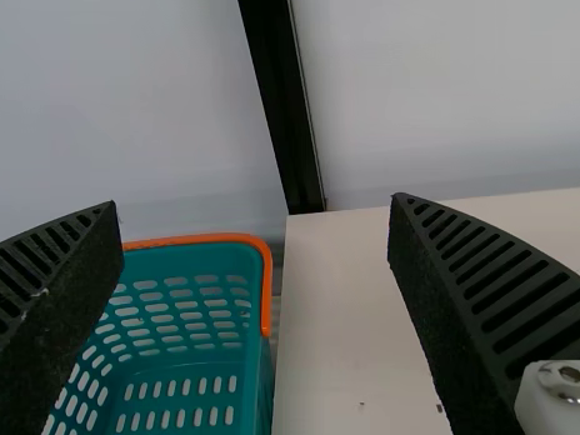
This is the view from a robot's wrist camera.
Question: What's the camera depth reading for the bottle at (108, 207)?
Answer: not in the image

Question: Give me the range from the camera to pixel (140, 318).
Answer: around 531 mm

